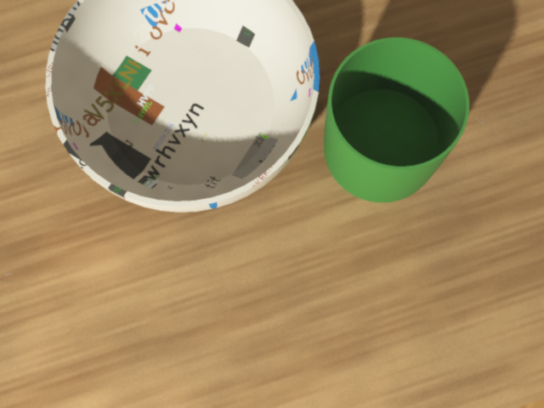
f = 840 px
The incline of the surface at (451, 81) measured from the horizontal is 89 deg.
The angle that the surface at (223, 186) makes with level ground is 43 deg.
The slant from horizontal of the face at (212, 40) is 0 deg.
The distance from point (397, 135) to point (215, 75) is 8.0 cm.
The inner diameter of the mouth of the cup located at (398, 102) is 4.8 cm.
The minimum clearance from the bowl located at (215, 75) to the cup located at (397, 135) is 0.4 cm.
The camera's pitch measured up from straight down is 14 deg.
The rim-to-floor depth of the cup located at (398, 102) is 4.5 cm.
